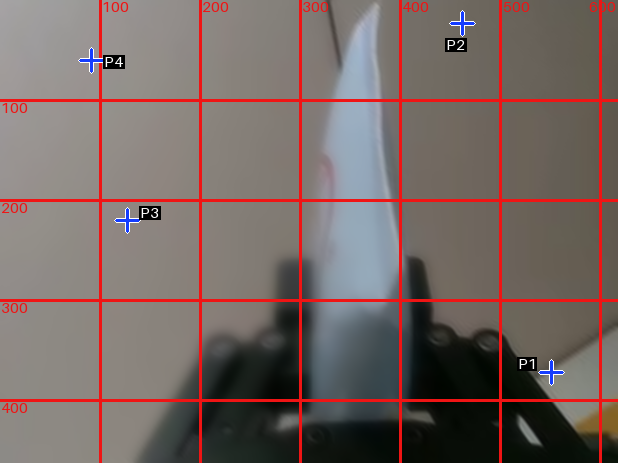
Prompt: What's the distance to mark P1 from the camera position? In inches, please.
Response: Mark P1 sits about 30.0 inches away.

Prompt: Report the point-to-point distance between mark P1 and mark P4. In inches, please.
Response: Around 23.4 inches.

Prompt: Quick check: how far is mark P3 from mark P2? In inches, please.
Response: It comes to 12.9 inches.

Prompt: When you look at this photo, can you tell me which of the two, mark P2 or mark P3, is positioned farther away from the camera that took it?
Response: Mark P2.

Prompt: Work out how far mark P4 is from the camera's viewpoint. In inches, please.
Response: The camera is 17.1 inches from mark P4.

